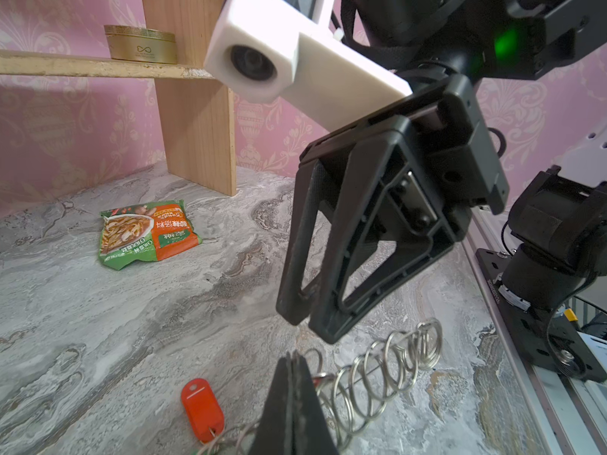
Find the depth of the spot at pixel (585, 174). roughly 26.7 centimetres
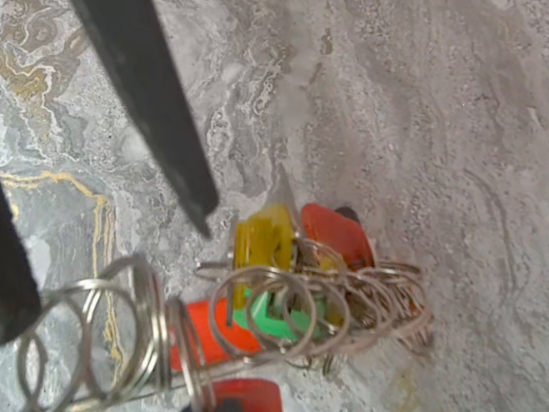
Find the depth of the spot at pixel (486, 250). roughly 24.6 centimetres
